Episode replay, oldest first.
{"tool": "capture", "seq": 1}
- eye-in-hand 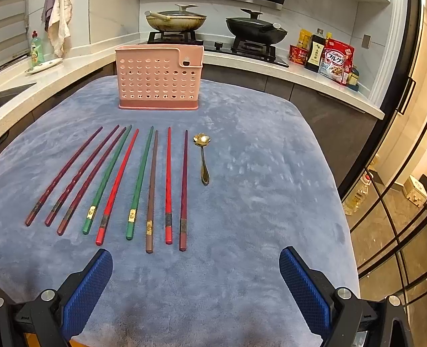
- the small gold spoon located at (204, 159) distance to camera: 0.337m.
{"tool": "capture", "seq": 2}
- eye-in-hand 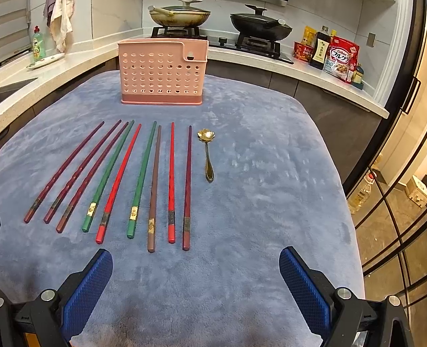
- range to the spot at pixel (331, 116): 0.856m.
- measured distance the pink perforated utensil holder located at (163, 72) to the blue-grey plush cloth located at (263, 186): 0.301m.
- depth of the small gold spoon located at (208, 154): 0.331m.
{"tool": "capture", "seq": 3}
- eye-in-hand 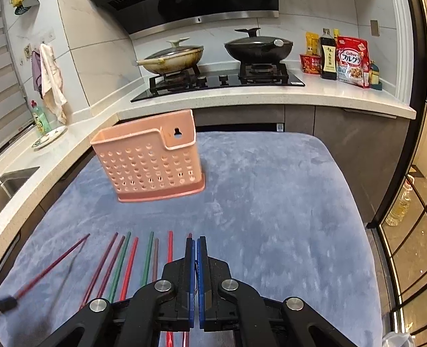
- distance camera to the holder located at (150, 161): 0.350m.
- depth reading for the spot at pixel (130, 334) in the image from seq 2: 0.135m.
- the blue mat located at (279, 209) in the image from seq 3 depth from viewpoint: 0.342m.
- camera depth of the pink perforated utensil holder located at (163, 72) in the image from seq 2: 0.389m.
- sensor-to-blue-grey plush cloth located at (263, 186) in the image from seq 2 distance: 0.297m.
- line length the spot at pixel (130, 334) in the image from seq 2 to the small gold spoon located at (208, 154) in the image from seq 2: 0.270m.
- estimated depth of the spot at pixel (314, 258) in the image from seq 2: 0.225m.
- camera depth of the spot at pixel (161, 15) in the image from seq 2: 0.787m.
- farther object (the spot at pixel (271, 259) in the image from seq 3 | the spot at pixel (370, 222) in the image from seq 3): The spot at pixel (370, 222) in the image from seq 3.
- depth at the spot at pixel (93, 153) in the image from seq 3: 0.673m.
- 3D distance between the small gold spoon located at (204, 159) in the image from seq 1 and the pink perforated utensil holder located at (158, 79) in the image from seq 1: 0.217m.
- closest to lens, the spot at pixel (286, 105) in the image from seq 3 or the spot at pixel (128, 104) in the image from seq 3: The spot at pixel (286, 105) in the image from seq 3.
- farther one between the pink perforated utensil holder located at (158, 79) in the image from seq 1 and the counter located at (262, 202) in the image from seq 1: The pink perforated utensil holder.
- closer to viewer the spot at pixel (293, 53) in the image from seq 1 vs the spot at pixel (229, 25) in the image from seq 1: The spot at pixel (229, 25) in the image from seq 1.
